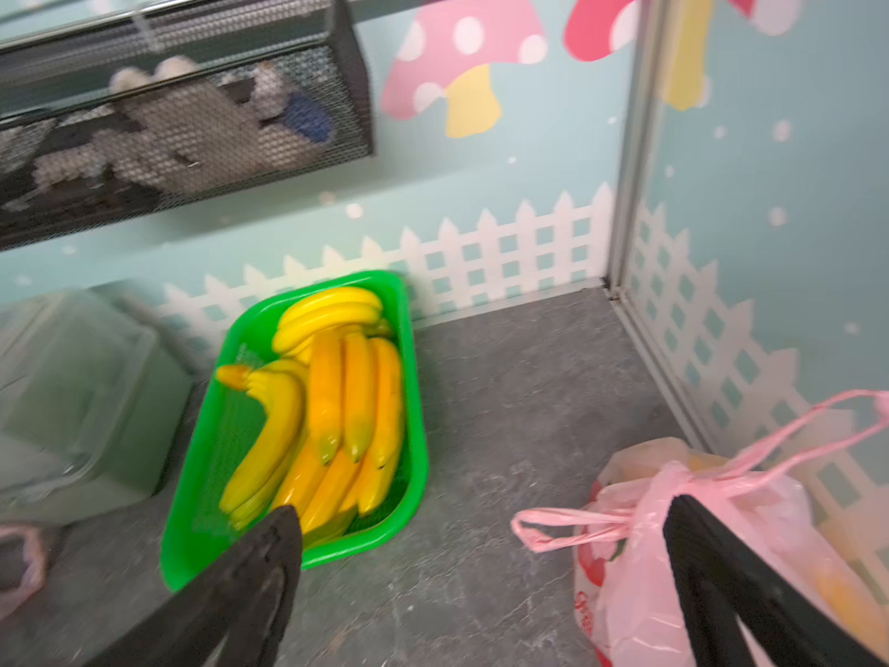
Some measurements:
Ignoring sideways offset, the bag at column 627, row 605 is ahead of the fingertips along the gripper's pointing direction by 8.3 centimetres.
Measured sideways from the fingers, the position of the bag is 9.8 centimetres right.
From the end effector fingertips to the green basket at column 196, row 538 it is 44.3 centimetres.
In the wrist camera image, pointing straight at the bag requires the gripper to move down.
